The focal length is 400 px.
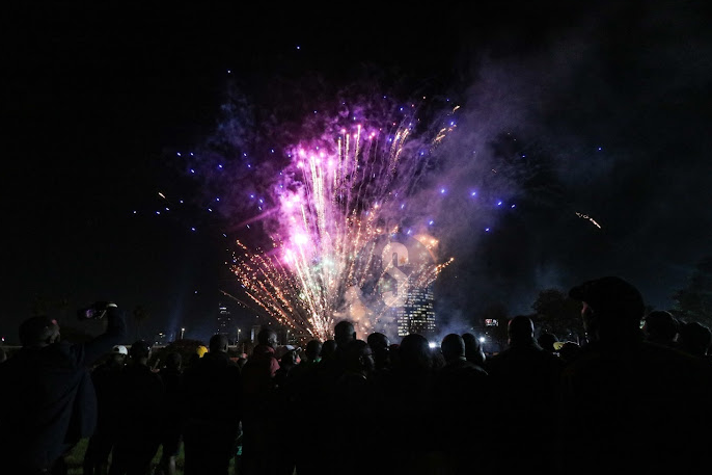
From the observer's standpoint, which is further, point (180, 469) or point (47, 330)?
point (180, 469)

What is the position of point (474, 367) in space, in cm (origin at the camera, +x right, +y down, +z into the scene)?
(116, 127, 388)

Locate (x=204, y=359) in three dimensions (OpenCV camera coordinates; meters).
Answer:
(-2.00, 1.63, 5.24)

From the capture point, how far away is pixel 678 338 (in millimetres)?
5522

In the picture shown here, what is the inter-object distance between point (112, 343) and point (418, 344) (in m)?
3.15

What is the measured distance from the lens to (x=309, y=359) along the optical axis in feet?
19.3

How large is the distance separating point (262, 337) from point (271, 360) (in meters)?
0.39

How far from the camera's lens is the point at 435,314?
76.5 meters

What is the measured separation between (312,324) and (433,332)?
44.4 meters

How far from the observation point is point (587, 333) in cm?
339

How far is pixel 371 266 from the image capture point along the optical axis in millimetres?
56898

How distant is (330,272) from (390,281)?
36.9 meters

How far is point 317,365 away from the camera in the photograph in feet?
16.4

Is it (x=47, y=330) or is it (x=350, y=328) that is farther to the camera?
(x=350, y=328)

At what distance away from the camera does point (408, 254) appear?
58.1 metres

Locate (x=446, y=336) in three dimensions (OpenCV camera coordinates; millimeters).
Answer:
(1001, 1092, 4376)

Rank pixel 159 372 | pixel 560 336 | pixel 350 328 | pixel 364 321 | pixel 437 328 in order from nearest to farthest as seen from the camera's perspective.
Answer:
pixel 350 328, pixel 159 372, pixel 364 321, pixel 560 336, pixel 437 328

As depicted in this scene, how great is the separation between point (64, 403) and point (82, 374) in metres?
0.27

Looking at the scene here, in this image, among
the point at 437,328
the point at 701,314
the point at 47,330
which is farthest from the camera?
the point at 437,328

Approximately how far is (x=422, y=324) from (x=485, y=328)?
15.3m

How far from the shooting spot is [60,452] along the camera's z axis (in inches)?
138

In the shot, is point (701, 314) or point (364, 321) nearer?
point (701, 314)

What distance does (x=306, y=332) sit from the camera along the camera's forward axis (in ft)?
119
